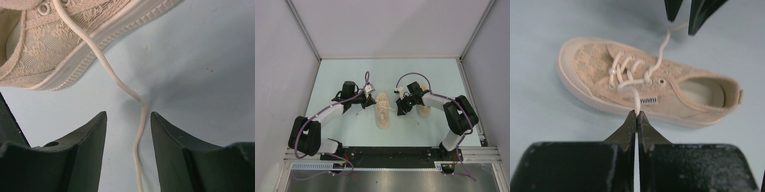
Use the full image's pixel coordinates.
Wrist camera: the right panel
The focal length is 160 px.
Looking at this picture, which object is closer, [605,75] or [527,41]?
[605,75]

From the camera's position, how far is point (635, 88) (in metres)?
0.186

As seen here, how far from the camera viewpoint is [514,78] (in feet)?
0.782

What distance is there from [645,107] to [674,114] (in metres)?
0.037

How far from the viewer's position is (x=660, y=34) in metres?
0.269

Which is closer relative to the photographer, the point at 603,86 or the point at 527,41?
the point at 603,86

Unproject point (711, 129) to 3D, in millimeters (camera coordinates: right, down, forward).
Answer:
(118, 52, 250)

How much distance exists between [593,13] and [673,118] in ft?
0.724

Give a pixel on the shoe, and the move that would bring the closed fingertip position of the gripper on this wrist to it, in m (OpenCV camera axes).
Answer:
(589, 69), offset (-0.064, -0.055, 0.060)

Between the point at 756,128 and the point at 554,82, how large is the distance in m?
0.336

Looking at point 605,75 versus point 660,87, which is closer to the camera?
point 660,87

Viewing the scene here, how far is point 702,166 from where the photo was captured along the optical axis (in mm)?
32

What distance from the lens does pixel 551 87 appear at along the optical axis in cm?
24.0

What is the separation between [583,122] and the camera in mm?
236

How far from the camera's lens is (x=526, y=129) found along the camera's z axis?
22.8 cm

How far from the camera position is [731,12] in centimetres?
28.8

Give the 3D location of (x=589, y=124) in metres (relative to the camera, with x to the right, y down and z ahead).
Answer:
(-0.075, 0.042, 0.236)
